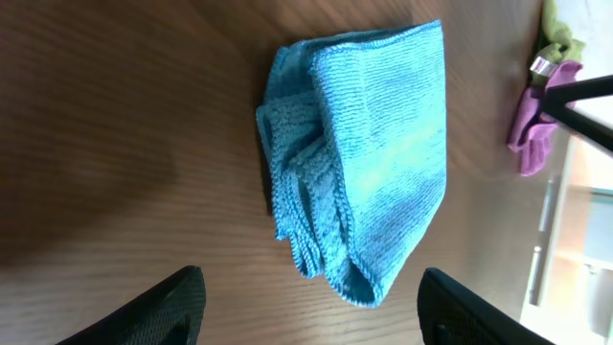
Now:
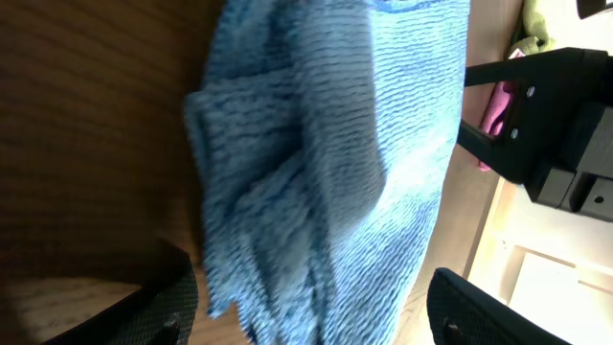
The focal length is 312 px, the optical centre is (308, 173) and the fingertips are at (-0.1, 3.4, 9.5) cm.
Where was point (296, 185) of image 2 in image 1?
[321, 151]
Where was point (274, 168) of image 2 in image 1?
[309, 143]
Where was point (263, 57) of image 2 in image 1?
[297, 85]
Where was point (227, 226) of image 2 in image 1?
[284, 175]
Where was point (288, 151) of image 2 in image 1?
[316, 135]
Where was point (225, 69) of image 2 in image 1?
[276, 93]
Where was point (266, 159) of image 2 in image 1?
[303, 138]
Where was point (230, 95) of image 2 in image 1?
[280, 104]
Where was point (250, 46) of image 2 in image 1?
[288, 80]
